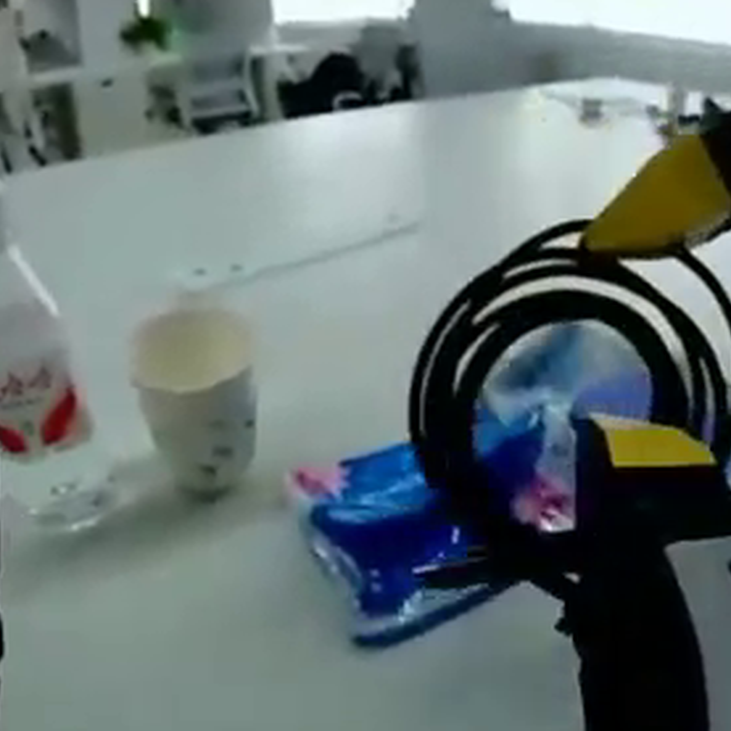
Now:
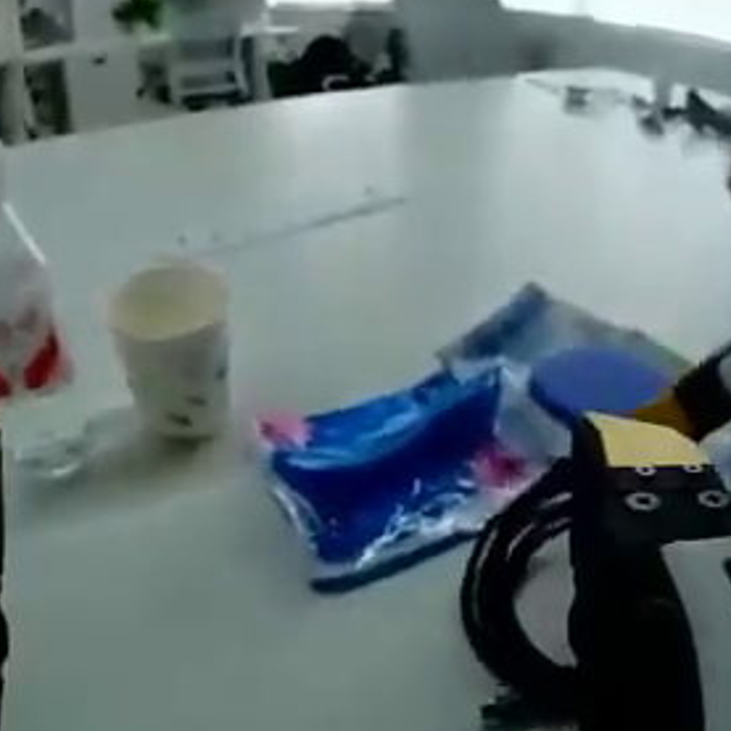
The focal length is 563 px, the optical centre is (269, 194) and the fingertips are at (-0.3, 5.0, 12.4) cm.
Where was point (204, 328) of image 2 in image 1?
[231, 378]
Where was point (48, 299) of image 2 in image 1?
[63, 353]
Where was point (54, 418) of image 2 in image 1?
[73, 471]
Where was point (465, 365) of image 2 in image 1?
[505, 402]
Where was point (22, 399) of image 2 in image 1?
[39, 455]
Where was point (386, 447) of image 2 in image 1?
[429, 495]
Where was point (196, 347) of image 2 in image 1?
[223, 396]
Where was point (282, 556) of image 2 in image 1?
[321, 610]
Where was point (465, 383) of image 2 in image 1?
[508, 423]
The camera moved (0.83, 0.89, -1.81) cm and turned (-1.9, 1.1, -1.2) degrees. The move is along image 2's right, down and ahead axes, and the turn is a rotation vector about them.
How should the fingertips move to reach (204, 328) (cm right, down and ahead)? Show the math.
Match in image 1: (231, 378)
Lens distortion: too large to triangulate
Depth ≈ 26.0 cm
Right of the camera = (x − centre x) × depth ÷ focal length = (204 − 269) × 26.0 ÷ 563 = -3.0 cm
Down from the camera = (y − centre y) × depth ÷ focal length = (328 − 194) × 26.0 ÷ 563 = 6.2 cm
From the fingertips = (right, down, depth) − fingertips = (-3.0, 6.2, 26.0) − (-0.3, 5.0, 12.4) = (-2.7, 1.2, 13.6) cm
Would closing now pinch that exact spot? no
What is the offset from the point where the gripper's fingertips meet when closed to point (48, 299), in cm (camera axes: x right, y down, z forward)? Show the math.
Match in image 1: (63, 353)
Lens distortion: too large to triangulate
Depth ≈ 23.6 cm
Right of the camera ≈ -10.0 cm
Down from the camera ≈ 4.7 cm
From the fingertips = (right, down, depth) − fingertips = (-10.0, 4.7, 23.6) − (-0.3, 5.0, 12.4) = (-9.7, -0.3, 11.2) cm
Would closing now pinch that exact spot? no
